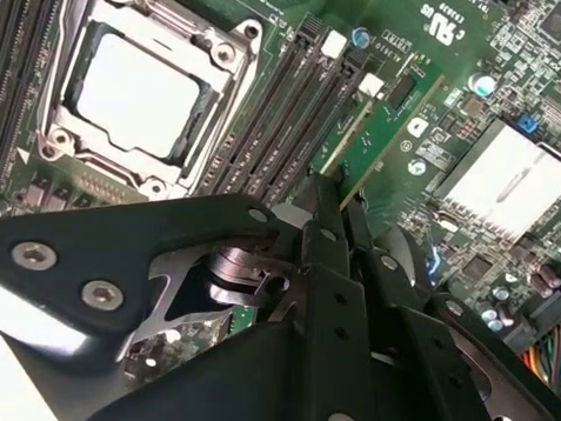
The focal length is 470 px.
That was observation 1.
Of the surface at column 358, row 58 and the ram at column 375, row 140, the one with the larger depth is the surface at column 358, row 58.
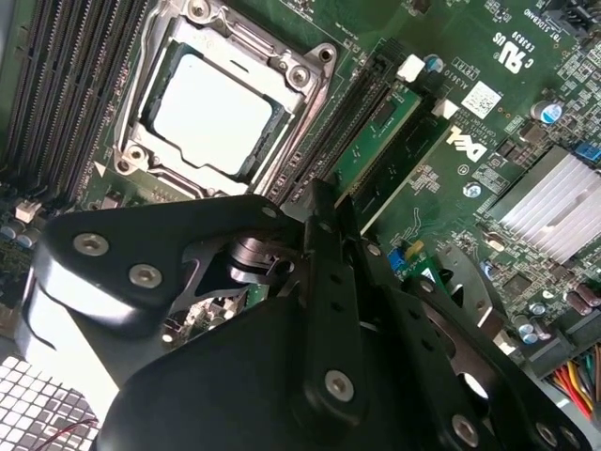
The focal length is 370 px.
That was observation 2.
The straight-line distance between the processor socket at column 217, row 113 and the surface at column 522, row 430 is 149 millimeters.
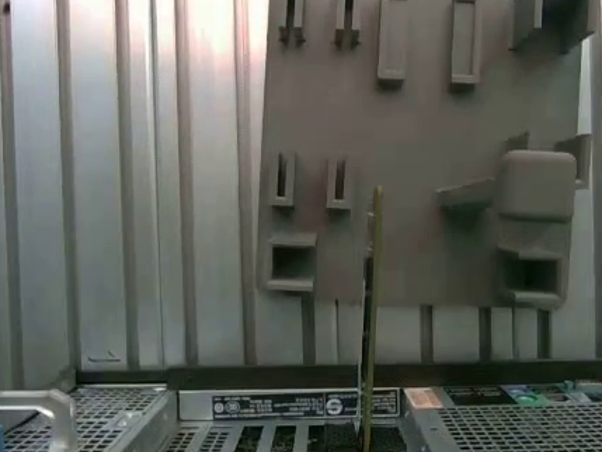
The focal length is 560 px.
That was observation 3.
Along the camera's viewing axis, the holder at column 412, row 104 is 362 millimeters out.
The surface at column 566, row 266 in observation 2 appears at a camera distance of 195 millimeters.
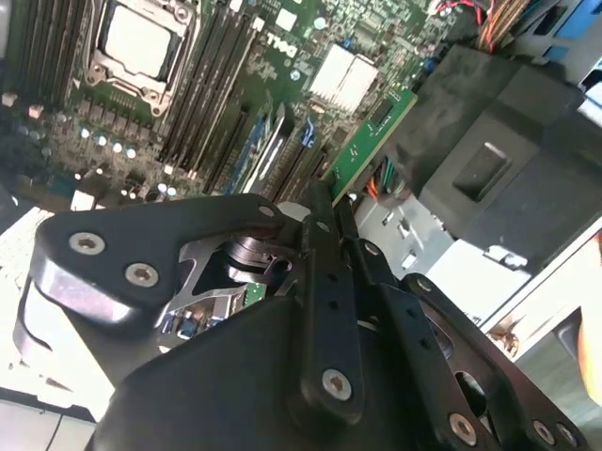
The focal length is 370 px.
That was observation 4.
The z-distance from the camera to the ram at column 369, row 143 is 154 millimeters.
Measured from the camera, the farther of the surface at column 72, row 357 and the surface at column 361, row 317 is the surface at column 361, row 317.
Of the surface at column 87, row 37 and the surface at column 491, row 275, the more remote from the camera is the surface at column 87, row 37.
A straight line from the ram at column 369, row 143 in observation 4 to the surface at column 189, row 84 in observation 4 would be 214 millimeters long.
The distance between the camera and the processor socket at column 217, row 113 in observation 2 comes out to 161 millimeters.
